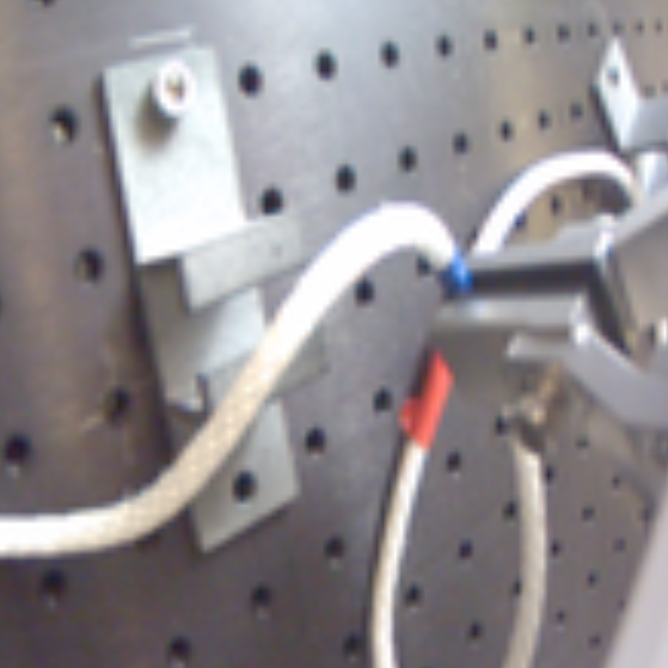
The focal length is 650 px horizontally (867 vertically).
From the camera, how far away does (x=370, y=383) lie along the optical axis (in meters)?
0.18

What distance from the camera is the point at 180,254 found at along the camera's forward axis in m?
0.12

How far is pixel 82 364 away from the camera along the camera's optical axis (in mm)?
136

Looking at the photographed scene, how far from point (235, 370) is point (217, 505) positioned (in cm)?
3.7

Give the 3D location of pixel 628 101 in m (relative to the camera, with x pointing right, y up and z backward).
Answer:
(0.138, 0.082, -0.274)

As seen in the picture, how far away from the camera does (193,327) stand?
0.15 meters

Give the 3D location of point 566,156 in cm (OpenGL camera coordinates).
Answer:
(9.4, 5.4, -24.6)

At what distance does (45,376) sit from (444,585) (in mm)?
136

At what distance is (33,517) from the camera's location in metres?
0.13

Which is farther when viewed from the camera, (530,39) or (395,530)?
(530,39)

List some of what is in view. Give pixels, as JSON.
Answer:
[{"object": "red band", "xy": [425, 401]}, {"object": "cable", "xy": [266, 389]}]

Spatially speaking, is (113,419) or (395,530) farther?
(395,530)

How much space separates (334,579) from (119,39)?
0.12 metres

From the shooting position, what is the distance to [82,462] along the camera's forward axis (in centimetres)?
13.6

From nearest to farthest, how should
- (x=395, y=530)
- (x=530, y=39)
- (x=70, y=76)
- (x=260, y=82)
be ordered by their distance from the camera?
(x=70, y=76), (x=260, y=82), (x=395, y=530), (x=530, y=39)

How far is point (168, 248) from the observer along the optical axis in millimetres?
145

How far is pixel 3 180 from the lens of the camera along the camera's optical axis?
0.408 feet
